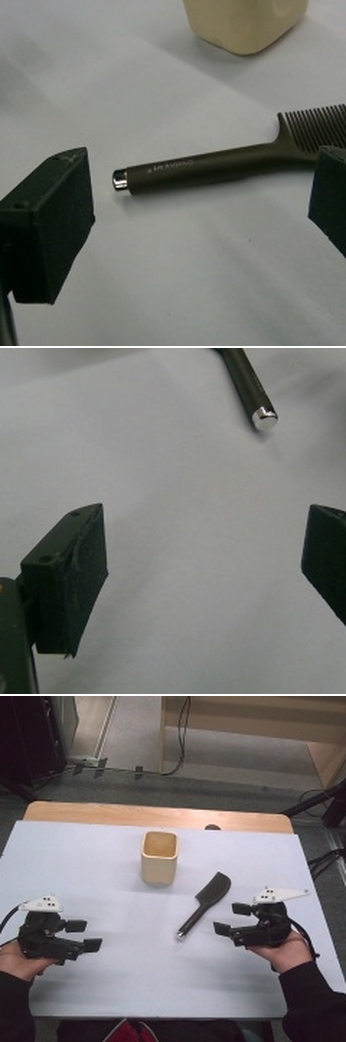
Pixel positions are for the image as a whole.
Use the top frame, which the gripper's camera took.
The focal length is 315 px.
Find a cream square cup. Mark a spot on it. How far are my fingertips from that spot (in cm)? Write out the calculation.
Where the fingertips would meet: pixel (204, 191), depth ≈ 11.2 cm
Cream square cup: pixel (244, 23), depth ≈ 22.7 cm
Ahead = object depth - fingertip depth = 22.7 - 11.2 = 11.5 cm
Right of the fingertips ≈ 3.8 cm
Down from the fingertips ≈ -11.5 cm
Straight-line distance = √(ahead² + right² + down²) = √(11.5² + 3.8² + (-11.5)²) = 16.7 cm
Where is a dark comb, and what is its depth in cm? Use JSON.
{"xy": [307, 142], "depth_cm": 19.2}
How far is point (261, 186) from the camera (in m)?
0.192
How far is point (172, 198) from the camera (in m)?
0.202
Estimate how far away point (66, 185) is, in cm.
8.4
